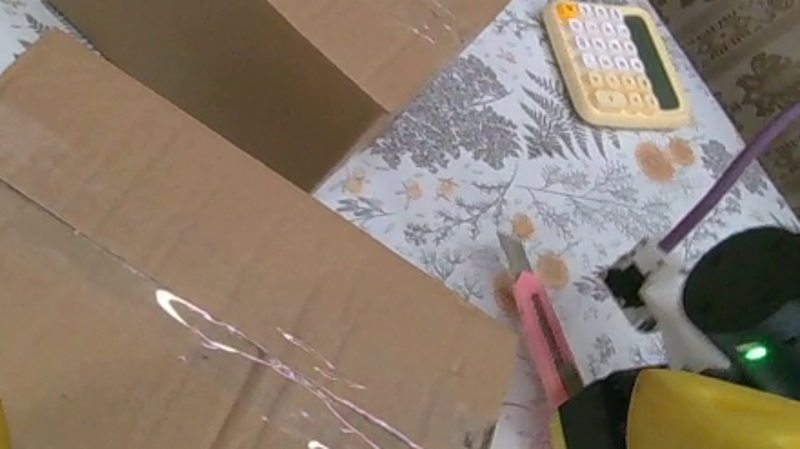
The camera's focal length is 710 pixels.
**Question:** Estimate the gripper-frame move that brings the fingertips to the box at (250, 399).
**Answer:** left by 19 millimetres, down by 110 millimetres, forward by 113 millimetres

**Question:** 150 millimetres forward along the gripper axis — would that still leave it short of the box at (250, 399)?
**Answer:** no

